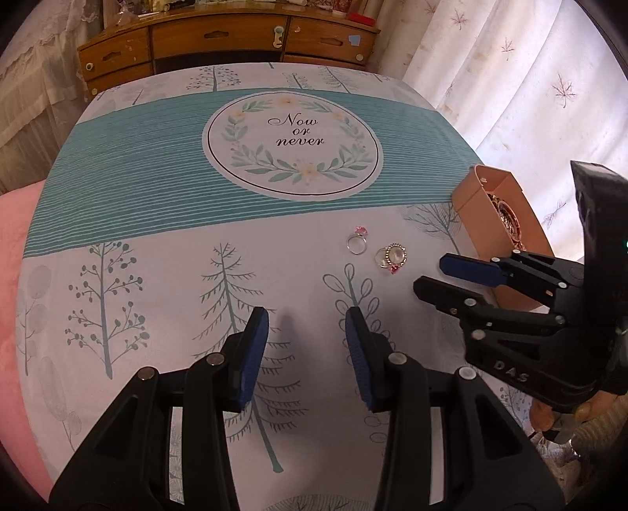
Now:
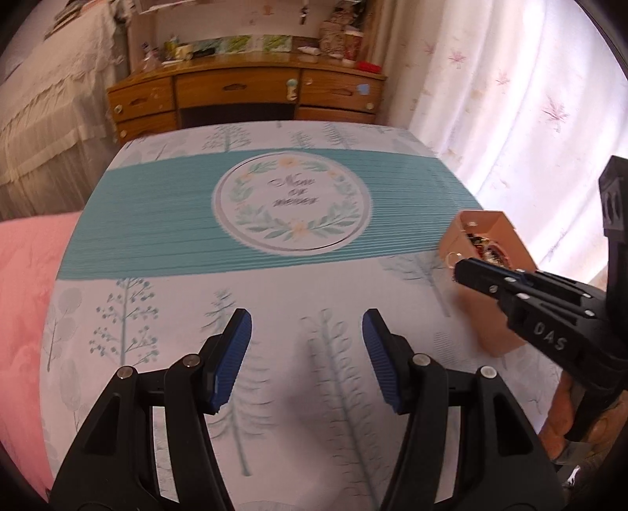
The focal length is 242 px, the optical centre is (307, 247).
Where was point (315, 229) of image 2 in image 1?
[326, 172]
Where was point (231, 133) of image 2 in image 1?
[218, 73]
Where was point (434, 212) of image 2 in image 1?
[443, 164]
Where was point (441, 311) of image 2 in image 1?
hidden
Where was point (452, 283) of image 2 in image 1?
[469, 238]
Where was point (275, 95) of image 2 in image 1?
[260, 42]
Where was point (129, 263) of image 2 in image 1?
[103, 224]
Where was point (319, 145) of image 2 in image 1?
[318, 87]
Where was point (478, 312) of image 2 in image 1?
hidden
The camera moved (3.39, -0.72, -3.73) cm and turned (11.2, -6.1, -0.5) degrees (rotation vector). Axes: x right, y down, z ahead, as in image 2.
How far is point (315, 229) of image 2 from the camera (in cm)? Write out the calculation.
Match in image 1: (326, 172)
Lens distortion: small
Corrected for the turn = (326, 172) rotated by (-11.2, 6.1, 0.5) degrees = (351, 221)
Parallax in x = 351 − 315 = 36 px
Pixels from centre = 351 − 307 = 44 px
Depth = (focal length × move right − pixels from centre × move ahead) ÷ parallax = (242 × 3.39 − 44 × (-3.73)) ÷ 36 = (820.38 − (-164.12)) ÷ 36 = 984.5 ÷ 36 = 27.3 cm
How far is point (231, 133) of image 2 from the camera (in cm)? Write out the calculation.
Match in image 1: (218, 73)
Lens distortion: too large to triangulate
Estimated depth ≈ 40.0 cm
